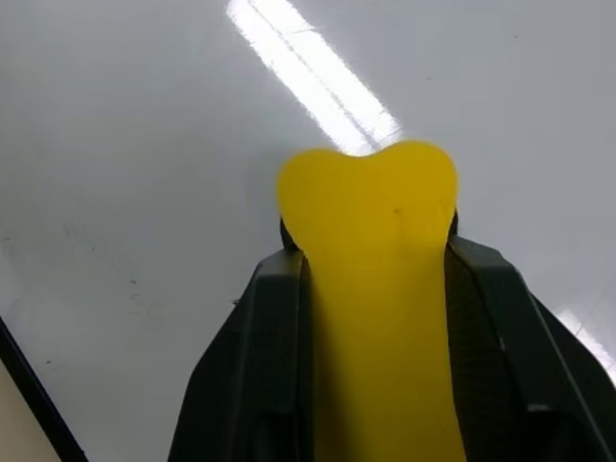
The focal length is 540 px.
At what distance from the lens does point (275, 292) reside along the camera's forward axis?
77mm

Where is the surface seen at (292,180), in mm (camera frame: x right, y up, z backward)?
(-3, 9, -99)

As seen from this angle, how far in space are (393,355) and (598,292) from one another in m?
0.060

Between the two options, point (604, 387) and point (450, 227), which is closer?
point (604, 387)

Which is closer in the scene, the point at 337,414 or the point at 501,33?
the point at 337,414

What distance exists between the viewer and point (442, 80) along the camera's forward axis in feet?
0.435

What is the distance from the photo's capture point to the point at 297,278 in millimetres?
79

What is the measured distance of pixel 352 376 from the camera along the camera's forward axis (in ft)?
0.288

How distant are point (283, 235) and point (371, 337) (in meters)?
0.029

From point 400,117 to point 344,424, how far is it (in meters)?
0.075

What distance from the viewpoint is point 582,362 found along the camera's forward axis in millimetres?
68

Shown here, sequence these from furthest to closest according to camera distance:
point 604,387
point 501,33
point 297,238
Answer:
point 501,33 > point 297,238 > point 604,387

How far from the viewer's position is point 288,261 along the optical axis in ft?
0.286

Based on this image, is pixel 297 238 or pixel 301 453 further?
pixel 297 238

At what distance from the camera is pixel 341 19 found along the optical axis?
136mm

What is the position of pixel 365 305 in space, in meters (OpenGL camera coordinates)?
(0.009, -0.012, -0.090)

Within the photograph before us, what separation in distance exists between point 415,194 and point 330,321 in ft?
0.091

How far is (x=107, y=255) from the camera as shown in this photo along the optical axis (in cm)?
12.5

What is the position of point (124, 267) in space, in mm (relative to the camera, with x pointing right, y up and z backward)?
(-42, -8, -125)

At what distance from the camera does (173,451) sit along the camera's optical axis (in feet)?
0.204

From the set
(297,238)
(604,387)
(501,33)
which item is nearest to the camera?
(604,387)

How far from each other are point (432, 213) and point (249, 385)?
4.8 cm

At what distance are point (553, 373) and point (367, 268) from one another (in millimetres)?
35
